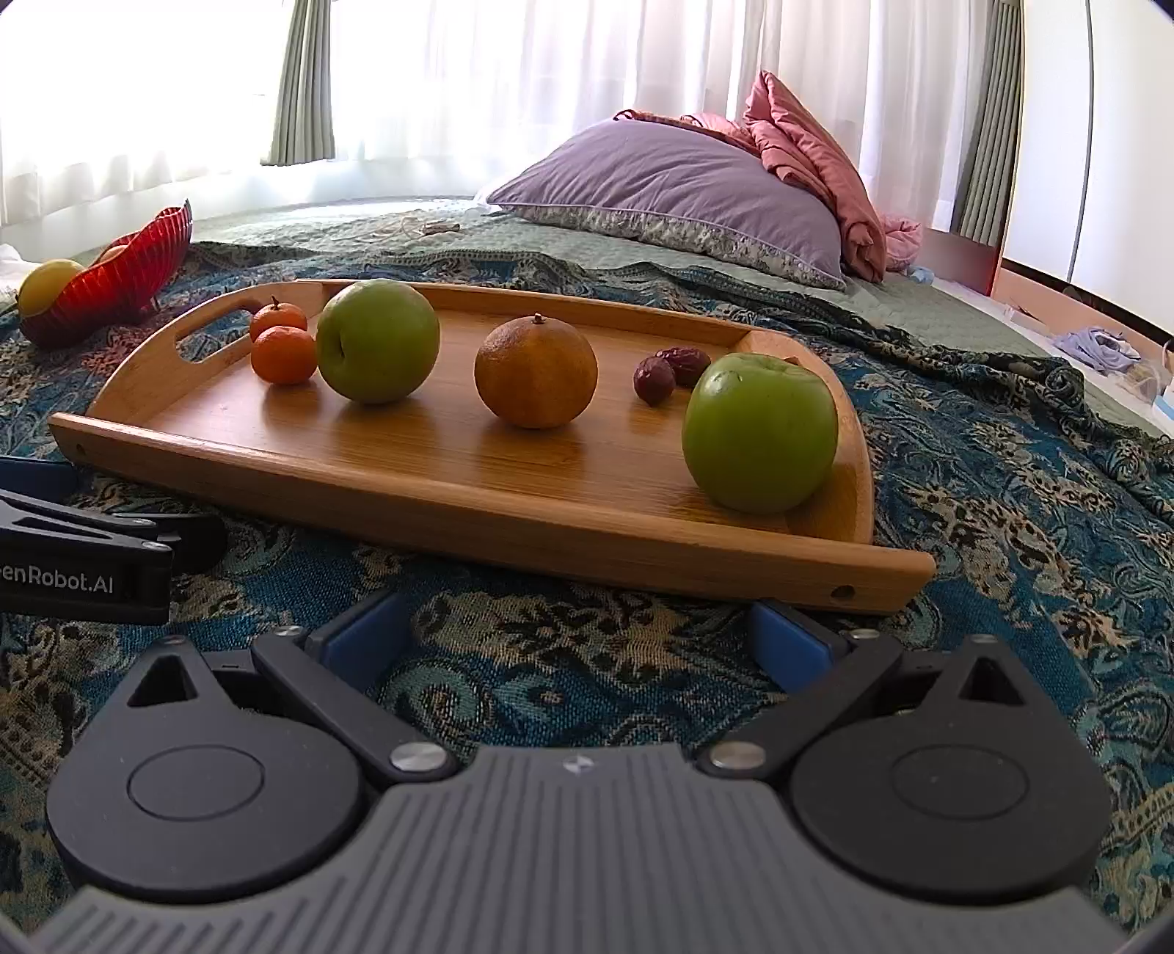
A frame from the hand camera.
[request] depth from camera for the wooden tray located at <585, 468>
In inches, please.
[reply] 8.6 inches from the camera.
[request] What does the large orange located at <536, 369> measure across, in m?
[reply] Looks like 0.051 meters.
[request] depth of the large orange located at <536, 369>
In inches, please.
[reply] I'd say 8.4 inches.
